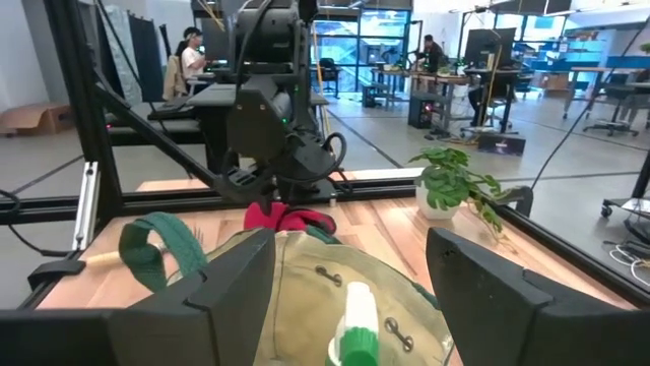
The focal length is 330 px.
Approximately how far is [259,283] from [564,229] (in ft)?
9.178

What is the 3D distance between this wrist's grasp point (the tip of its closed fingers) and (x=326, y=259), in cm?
15.1

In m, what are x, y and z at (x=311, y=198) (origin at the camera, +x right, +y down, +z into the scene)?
(-0.021, 0.026, 0.644)

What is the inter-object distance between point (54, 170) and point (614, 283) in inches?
158.15

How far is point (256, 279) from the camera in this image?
8.2cm

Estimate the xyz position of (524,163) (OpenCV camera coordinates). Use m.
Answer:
(2.262, -0.250, 3.661)

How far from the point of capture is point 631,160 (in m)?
3.780

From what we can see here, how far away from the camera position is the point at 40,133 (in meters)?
4.243

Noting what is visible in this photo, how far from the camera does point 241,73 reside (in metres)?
0.363

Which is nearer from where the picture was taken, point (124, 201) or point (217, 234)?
point (217, 234)

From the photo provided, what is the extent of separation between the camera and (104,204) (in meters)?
0.580

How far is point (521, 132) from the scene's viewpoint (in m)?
4.854

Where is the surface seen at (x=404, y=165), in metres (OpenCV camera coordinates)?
(0.860, -0.211, 3.430)

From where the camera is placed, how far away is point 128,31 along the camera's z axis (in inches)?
173.35

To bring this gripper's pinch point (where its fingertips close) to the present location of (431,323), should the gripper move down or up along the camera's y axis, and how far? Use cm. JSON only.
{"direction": "down", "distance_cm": 6.4}

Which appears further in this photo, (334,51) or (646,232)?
(334,51)

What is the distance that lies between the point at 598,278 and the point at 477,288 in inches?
20.39

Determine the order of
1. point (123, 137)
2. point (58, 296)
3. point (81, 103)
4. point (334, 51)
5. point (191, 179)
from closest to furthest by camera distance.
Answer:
point (58, 296)
point (81, 103)
point (191, 179)
point (123, 137)
point (334, 51)

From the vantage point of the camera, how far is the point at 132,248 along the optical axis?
0.180 meters

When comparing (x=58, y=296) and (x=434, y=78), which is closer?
(x=58, y=296)

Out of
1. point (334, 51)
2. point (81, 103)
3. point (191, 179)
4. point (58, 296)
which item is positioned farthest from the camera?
point (334, 51)

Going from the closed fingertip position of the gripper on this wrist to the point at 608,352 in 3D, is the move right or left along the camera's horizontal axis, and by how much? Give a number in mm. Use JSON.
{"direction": "right", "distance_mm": 31}

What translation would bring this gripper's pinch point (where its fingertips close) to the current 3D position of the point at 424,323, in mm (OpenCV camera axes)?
(52, 66, 91)

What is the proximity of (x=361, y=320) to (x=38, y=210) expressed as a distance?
2.275ft

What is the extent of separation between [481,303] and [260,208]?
458 millimetres

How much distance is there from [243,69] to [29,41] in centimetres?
594.5

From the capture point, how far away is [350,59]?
5.608 m
